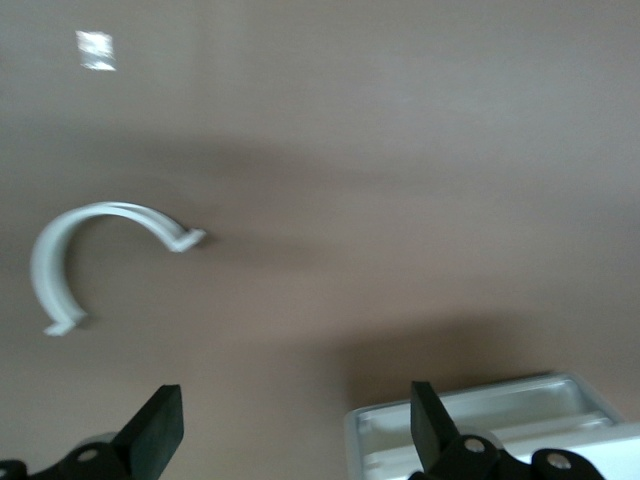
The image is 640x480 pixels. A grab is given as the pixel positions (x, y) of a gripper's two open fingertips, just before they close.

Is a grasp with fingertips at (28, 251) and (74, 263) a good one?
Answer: Yes

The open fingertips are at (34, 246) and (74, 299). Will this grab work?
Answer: No

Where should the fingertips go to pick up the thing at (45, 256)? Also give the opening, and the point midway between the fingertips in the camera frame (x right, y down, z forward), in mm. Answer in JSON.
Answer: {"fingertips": [[63, 205], [86, 231]], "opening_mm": 33, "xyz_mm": [-257, -26, 398]}

